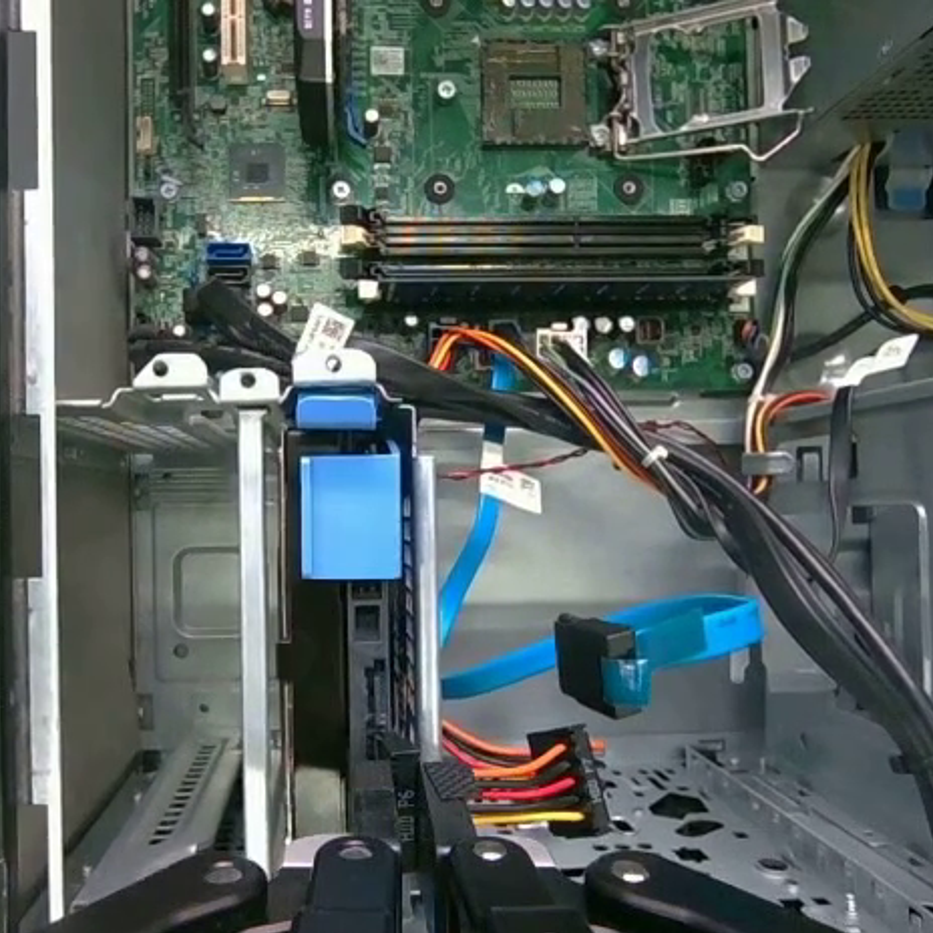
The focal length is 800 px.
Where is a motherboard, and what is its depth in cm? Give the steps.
Location: (405, 165)
Edges: (133, 196), (749, 196)
Size in pixels = 749 - 133 = 616 px
True size ≈ 24.1 cm
Depth = focal length · true size / size in pixels = 800 · 24.1 / 616 = 31.3 cm
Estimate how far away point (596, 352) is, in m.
0.311
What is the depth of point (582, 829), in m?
0.181
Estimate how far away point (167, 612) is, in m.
0.319
